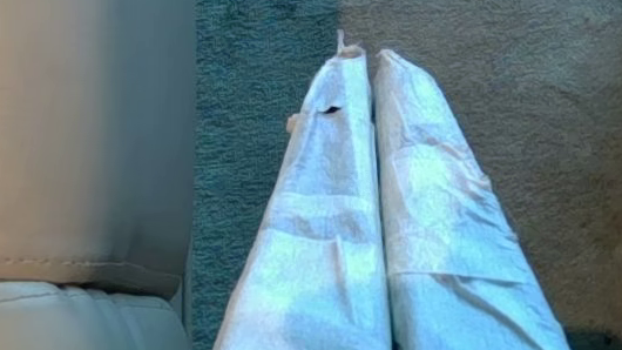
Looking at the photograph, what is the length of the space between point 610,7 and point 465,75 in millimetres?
155

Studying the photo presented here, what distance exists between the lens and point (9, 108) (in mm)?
254

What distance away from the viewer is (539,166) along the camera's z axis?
26.78 inches

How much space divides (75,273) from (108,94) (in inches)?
2.52

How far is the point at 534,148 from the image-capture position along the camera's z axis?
684 millimetres

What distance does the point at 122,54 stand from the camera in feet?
0.937

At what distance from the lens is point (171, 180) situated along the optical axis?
1.178 feet

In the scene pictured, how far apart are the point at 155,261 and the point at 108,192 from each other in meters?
0.079

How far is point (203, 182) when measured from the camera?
2.213 feet

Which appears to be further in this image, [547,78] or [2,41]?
[547,78]

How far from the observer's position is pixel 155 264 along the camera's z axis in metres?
0.346

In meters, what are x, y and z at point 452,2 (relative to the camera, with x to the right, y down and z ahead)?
(0.133, -0.163, 0.711)

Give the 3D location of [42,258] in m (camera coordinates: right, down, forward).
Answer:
(-0.090, 0.028, 0.255)

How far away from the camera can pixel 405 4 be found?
27.98 inches

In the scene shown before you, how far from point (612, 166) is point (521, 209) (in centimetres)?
9.1

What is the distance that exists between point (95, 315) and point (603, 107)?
1.814 feet

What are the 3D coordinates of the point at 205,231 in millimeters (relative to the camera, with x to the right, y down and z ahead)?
(-92, 49, 667)

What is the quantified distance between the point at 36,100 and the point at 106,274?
68 mm

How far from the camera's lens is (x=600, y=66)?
0.696 metres
